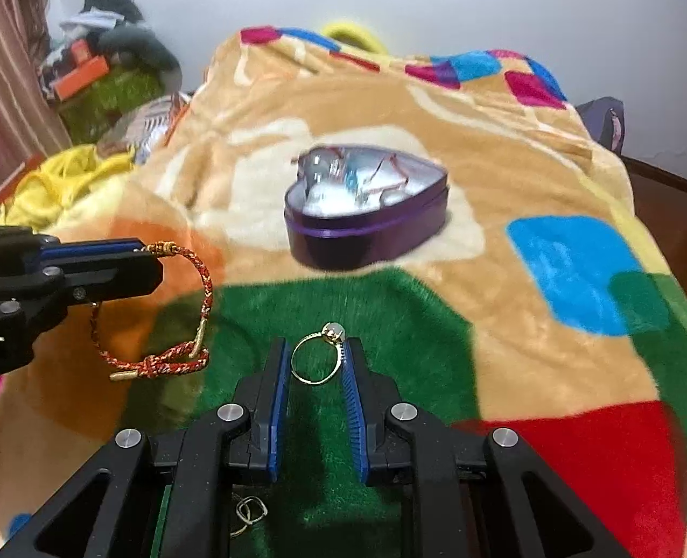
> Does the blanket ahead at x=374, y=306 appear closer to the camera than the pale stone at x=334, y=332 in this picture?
nope
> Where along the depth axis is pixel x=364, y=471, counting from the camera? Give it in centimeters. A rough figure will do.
7 cm
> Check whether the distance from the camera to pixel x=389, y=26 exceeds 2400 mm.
nope
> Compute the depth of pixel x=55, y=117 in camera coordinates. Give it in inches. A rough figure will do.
43 in
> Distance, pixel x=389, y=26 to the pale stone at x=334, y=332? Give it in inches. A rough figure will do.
54 in
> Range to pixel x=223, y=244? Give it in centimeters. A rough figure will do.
20 cm
